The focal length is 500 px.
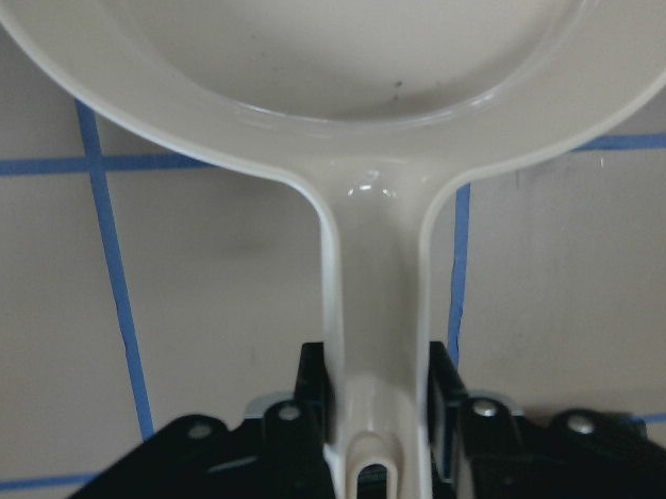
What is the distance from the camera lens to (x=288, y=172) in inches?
5.40

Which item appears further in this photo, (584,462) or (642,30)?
(642,30)

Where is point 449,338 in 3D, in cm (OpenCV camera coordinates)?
(9.0, 6.9, 38.4)

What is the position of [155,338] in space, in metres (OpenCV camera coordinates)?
(-0.128, 0.065, 0.361)

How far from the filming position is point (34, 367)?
36.0 cm

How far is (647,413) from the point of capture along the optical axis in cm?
43.1

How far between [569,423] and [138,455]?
0.289 feet

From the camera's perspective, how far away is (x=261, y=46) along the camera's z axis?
18.6 cm

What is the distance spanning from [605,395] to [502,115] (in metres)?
0.35

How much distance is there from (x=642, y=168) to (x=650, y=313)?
0.12 m

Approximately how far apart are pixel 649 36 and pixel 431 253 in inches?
8.68

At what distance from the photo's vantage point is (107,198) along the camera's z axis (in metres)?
0.33

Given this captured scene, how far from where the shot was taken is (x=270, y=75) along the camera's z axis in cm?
18.8

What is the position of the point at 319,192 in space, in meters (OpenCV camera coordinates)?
(-0.004, -0.016, 0.139)

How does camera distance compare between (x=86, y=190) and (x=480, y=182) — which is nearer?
(x=86, y=190)

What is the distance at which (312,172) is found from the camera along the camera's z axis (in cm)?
14.0

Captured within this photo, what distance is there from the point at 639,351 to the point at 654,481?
1.247 feet

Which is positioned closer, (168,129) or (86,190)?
(168,129)

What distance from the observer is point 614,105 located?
0.466 ft

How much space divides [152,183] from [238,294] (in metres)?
0.10

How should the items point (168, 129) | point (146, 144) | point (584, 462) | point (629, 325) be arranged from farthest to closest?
point (629, 325), point (146, 144), point (168, 129), point (584, 462)

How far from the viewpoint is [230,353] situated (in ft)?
1.21

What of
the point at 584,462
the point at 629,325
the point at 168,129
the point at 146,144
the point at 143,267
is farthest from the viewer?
the point at 629,325
